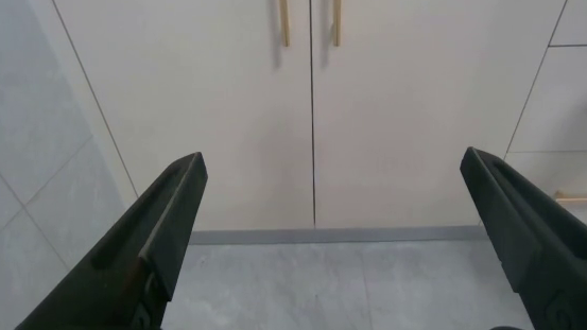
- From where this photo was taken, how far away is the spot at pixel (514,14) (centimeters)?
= 54.4
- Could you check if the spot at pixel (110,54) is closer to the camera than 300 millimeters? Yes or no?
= No.
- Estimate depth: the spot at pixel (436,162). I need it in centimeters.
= 73.3
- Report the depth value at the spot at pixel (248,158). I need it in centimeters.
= 74.1
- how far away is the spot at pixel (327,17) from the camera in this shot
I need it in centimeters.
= 56.0
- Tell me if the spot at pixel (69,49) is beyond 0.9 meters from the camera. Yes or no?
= No.
